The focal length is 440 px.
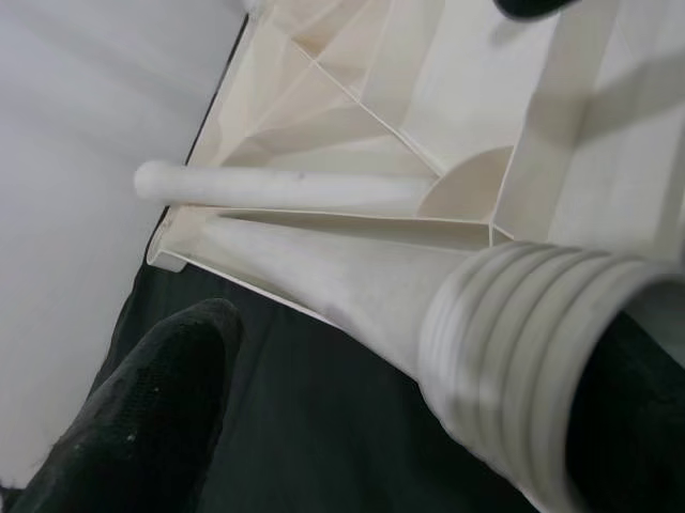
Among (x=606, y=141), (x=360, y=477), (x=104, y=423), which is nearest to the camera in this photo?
(x=104, y=423)

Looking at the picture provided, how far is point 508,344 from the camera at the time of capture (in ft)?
0.23

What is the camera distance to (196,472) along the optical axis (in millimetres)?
71

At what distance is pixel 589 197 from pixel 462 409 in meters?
0.07

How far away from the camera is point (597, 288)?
0.223 ft

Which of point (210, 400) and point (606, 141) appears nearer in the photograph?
point (210, 400)

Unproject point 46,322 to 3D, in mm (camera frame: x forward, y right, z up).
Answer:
(608, -422, -93)

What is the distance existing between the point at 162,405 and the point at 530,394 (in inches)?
2.20

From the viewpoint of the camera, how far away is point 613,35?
0.12 metres

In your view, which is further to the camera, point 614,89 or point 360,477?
point 360,477

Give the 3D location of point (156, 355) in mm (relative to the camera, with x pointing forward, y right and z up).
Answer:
(72, -32, -17)

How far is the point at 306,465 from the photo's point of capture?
21.1 cm

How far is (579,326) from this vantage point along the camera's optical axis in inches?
2.56

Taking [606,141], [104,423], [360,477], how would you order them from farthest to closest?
[360,477]
[606,141]
[104,423]

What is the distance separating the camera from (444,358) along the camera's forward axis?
0.08m

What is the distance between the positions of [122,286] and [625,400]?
710mm

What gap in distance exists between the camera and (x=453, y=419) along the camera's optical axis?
77mm

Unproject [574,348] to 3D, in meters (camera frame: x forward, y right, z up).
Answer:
(0.065, 0.034, -0.014)

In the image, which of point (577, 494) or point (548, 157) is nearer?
point (577, 494)

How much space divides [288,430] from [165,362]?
0.18 m

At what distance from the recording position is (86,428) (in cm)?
6.0

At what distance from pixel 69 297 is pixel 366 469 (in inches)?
23.61

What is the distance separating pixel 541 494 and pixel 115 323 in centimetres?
70.3
